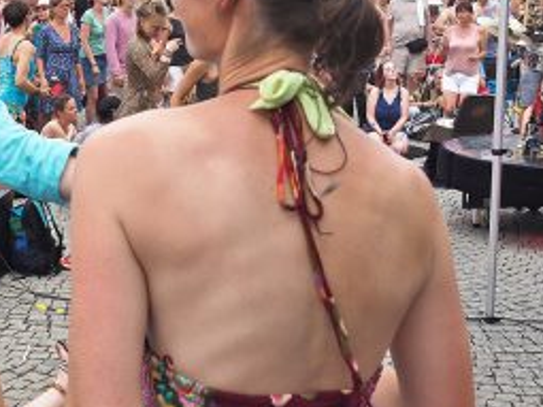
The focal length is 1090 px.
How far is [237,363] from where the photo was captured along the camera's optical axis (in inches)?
58.5

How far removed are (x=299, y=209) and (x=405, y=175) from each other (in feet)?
0.68

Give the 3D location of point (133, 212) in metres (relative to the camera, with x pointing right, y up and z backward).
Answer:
(-0.18, -0.01, -1.42)

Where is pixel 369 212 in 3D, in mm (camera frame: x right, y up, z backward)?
(135, -11, -1550)

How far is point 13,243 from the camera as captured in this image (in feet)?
25.0

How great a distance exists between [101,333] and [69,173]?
3.37 feet

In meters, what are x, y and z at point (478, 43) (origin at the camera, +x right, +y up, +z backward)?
(2.40, 1.88, -13.17)

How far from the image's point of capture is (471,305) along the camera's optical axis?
6936mm

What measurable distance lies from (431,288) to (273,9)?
472 millimetres

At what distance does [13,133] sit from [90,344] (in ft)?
3.95

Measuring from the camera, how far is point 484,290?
7.30m

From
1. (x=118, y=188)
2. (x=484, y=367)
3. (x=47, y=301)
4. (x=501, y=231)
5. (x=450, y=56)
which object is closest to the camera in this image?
(x=118, y=188)

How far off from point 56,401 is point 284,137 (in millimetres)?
2893

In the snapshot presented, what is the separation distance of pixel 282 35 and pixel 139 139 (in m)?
0.26

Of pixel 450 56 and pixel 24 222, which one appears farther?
pixel 450 56

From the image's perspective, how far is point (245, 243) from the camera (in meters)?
1.47

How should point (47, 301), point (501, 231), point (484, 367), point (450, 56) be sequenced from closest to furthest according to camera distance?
point (484, 367)
point (47, 301)
point (501, 231)
point (450, 56)

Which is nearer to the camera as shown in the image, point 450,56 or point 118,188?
point 118,188

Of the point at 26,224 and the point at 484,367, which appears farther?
the point at 26,224

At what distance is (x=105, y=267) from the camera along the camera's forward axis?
142 centimetres

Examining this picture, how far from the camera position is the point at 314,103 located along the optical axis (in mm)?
1516

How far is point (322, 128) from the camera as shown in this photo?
1.52m

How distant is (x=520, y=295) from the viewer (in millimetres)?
7275
